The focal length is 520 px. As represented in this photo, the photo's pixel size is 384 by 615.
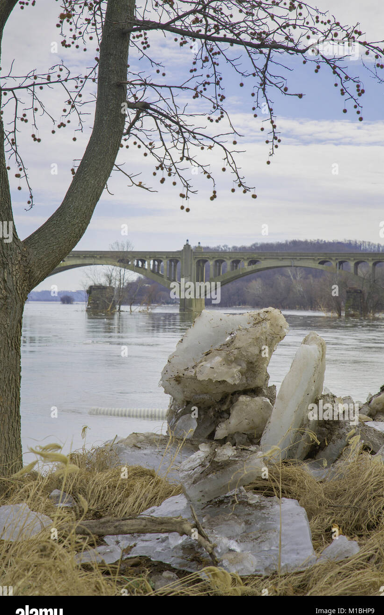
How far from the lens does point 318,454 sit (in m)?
4.74

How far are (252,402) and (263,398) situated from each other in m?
0.18

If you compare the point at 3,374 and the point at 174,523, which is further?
the point at 3,374

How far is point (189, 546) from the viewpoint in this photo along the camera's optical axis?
294 cm

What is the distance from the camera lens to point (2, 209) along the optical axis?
151 inches

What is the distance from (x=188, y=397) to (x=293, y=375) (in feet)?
3.63

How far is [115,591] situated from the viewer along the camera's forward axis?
240cm

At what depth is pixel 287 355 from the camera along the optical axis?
14.8m

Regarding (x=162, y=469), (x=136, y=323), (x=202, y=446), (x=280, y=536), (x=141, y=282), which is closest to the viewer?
(x=280, y=536)

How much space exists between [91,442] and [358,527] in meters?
3.37

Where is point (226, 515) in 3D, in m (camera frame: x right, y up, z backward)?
(0.22, -1.30, -3.23)

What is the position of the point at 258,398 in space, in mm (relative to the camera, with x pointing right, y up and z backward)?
(621, -849, -4824)

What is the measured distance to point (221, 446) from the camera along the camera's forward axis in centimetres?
351

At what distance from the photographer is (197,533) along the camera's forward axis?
2.74 meters

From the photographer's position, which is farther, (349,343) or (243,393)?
(349,343)

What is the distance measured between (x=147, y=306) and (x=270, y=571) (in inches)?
2633

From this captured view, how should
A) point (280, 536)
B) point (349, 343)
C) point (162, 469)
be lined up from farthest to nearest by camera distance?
point (349, 343), point (162, 469), point (280, 536)

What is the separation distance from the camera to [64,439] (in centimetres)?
603

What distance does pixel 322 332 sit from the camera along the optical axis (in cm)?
2553

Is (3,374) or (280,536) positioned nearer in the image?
(280,536)

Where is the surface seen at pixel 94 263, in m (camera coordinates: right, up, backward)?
(-11.78, 5.33, -63.19)

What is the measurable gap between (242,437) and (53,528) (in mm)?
2319
